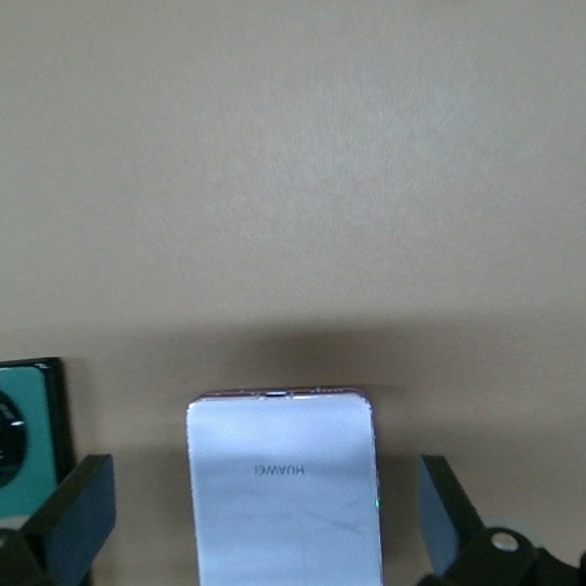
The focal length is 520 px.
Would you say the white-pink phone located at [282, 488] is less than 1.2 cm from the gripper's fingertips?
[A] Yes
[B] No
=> [B]
